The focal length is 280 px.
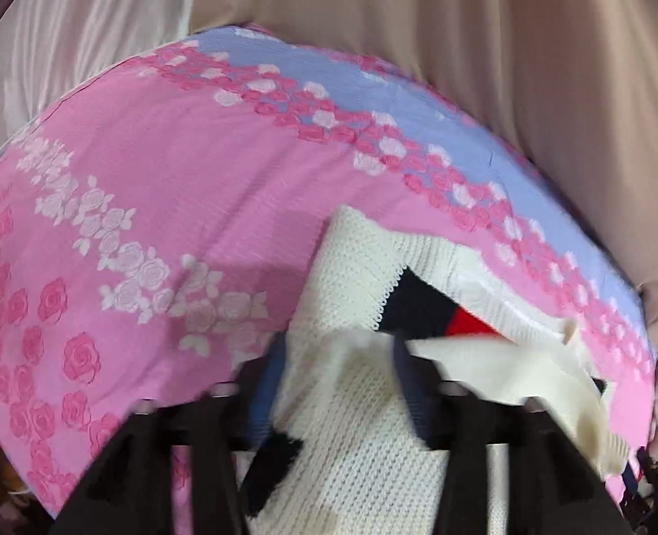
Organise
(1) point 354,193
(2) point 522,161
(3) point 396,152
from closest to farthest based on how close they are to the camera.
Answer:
1. (1) point 354,193
2. (3) point 396,152
3. (2) point 522,161

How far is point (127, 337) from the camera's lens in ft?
0.485

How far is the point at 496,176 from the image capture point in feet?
1.170

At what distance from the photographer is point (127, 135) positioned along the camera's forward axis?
21.8 centimetres

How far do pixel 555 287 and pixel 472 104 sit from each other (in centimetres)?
38.1

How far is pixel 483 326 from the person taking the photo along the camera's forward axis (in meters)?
0.215

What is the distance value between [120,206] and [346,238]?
19.3 cm

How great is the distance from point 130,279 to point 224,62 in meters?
0.356

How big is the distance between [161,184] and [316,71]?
30.4 centimetres

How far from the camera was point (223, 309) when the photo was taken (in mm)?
177

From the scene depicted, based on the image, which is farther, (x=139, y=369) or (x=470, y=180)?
(x=470, y=180)

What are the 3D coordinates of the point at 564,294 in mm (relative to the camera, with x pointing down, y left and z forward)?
(40, -333, 292)

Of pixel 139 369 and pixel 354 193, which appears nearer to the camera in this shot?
pixel 139 369

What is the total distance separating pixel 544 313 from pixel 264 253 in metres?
0.316

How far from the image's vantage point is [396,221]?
252mm

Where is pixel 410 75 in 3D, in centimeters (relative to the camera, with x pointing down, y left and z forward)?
(-39.5, -16.3, 45.8)

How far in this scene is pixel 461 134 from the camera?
38.7 cm

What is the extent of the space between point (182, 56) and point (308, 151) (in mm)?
320

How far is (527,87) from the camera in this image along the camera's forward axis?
12.50 inches

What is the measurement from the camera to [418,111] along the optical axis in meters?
0.373

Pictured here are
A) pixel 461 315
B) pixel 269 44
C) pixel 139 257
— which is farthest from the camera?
pixel 269 44

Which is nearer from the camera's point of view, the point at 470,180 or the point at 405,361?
the point at 405,361

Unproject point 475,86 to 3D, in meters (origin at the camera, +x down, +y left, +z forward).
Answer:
(-0.341, -0.273, 0.393)
